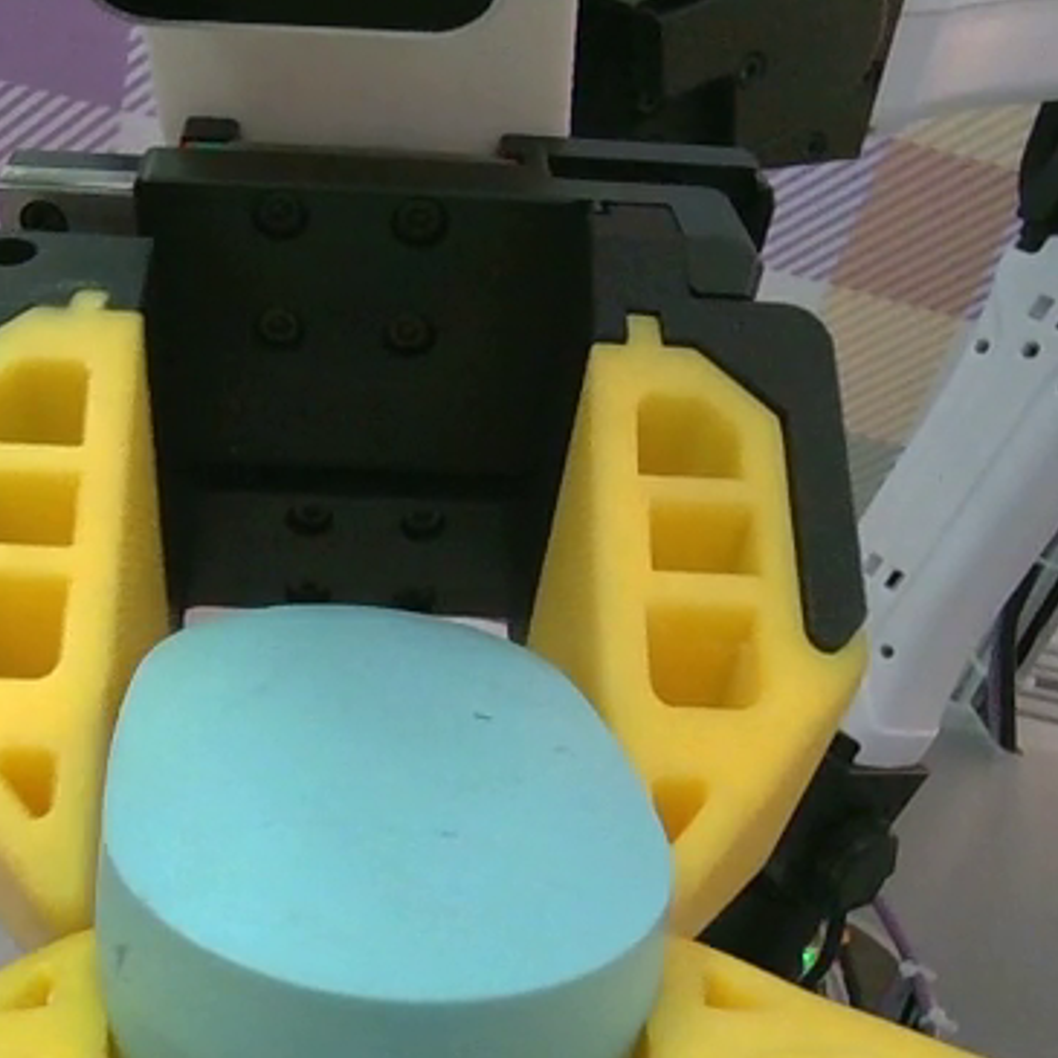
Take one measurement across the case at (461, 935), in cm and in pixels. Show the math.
Actual size ≈ 3.5 cm
Edges: (98, 910), (662, 950)
Size in the image = √((662 - 98)² + (950 - 910)²) = 565 px
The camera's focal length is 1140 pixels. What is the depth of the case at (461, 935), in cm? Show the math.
Depth = focal length · actual size / size in the image = 1140 · 3.5 / 565 = 7.1 cm
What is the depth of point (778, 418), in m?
0.115
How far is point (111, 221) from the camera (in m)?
0.139
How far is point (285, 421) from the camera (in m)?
0.152
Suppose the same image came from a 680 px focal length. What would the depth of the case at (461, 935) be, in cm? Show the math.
Depth = focal length · actual size / size in the image = 680 · 3.5 / 565 = 4.2 cm
